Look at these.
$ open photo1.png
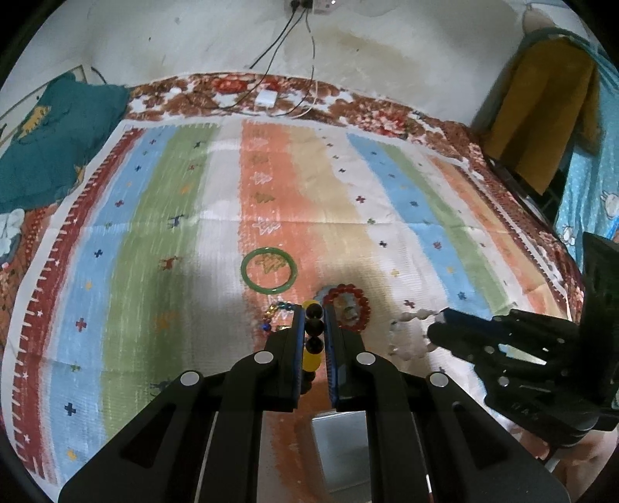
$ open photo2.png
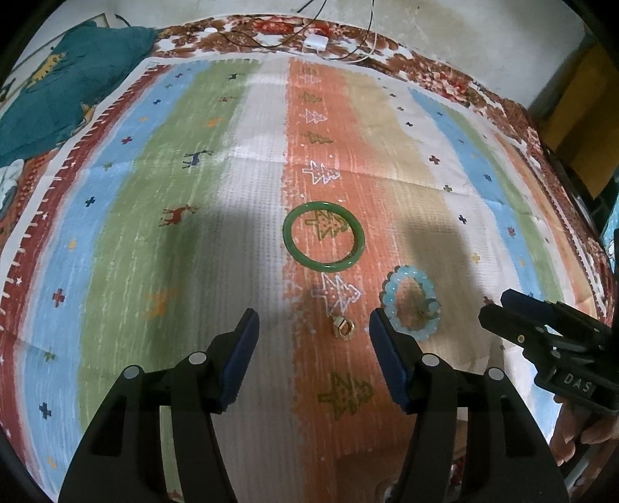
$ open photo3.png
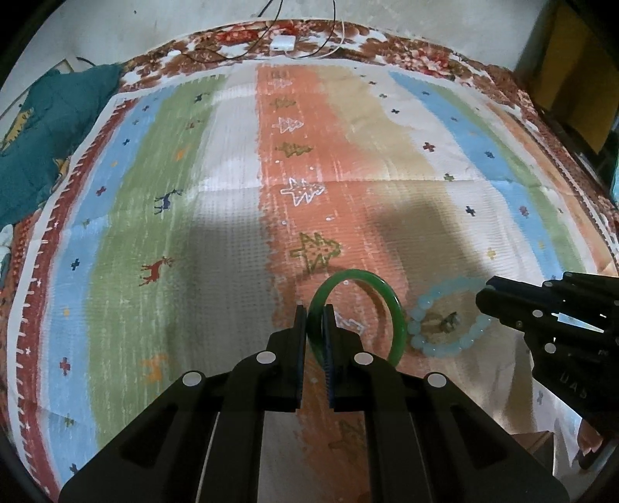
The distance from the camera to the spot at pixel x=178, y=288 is 16.8 centimeters.
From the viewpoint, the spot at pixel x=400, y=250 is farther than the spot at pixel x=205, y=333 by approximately 5.0 centimeters.
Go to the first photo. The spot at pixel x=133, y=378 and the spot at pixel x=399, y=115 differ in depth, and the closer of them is the spot at pixel x=133, y=378.
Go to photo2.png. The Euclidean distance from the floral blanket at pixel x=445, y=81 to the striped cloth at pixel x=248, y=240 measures 90.3 centimeters.
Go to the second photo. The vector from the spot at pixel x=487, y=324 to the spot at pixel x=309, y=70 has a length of 54.3 centimeters.
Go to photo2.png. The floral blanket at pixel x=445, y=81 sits 58.8 centimeters from the camera.
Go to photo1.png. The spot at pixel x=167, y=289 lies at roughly 25.2 centimeters from the camera.
